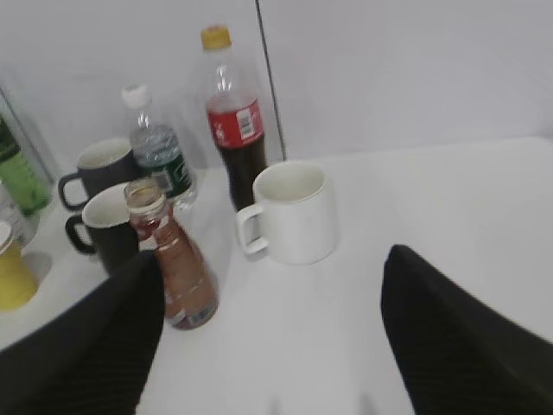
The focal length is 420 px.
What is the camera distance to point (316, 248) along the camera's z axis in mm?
447

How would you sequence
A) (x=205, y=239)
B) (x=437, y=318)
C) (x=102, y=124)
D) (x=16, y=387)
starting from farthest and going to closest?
(x=102, y=124) > (x=205, y=239) > (x=437, y=318) > (x=16, y=387)

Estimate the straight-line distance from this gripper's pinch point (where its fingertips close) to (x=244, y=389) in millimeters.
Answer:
275

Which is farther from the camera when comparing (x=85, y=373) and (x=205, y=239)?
(x=205, y=239)

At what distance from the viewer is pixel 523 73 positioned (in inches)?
21.25

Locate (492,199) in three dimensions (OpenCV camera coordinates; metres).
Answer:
(0.249, 0.009, 0.497)

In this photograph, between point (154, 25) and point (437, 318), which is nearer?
point (437, 318)

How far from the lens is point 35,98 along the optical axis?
0.624 metres

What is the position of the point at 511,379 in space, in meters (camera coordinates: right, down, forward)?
(0.034, 0.028, 0.063)

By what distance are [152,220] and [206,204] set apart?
23.7 centimetres

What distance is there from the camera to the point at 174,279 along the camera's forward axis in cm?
37.3

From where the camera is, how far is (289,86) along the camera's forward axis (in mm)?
578

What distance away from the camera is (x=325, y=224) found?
0.441 m

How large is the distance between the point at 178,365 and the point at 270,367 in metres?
0.084

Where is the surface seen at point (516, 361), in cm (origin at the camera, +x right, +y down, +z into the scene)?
(3.8, 2.7, 6.8)

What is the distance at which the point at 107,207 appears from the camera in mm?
487

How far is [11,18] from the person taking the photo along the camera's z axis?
556mm

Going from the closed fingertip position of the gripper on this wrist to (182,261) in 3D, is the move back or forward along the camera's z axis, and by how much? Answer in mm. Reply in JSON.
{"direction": "forward", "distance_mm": 251}

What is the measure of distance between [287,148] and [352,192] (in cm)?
13.6

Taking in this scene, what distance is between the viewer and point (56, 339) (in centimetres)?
7.6

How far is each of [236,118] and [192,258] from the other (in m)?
0.163

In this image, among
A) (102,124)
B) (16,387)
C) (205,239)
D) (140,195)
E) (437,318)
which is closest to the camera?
(16,387)

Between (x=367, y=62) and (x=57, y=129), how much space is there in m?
0.470

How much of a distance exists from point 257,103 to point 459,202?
0.262 metres

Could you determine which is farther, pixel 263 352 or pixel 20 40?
pixel 20 40

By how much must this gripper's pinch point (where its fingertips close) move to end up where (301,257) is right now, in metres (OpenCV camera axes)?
(0.025, 0.044, 0.329)

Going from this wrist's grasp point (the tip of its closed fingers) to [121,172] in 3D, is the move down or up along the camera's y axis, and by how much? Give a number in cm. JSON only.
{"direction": "up", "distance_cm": 5.0}
